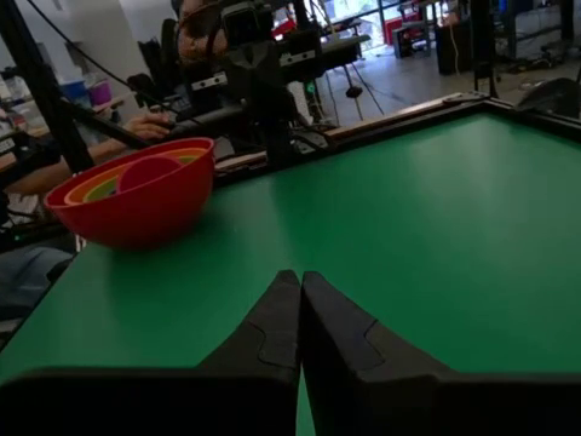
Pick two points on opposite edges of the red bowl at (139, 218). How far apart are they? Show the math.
Actual size ≈ 20.3 cm
Edge pixels: (67, 227), (212, 176)
Apparent size = √((212 − 67)² + (227 − 176)²) = 154 px
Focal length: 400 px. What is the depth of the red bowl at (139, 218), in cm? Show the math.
Distance = focal length × actual size / apparent size = 400 × 20.3 / 154 = 52.7 cm
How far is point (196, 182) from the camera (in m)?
0.529
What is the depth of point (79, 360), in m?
0.384
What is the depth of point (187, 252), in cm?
52.9
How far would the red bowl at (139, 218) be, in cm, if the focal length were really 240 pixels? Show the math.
Distance = focal length × actual size / apparent size = 240 × 20.3 / 154 = 31.6 cm
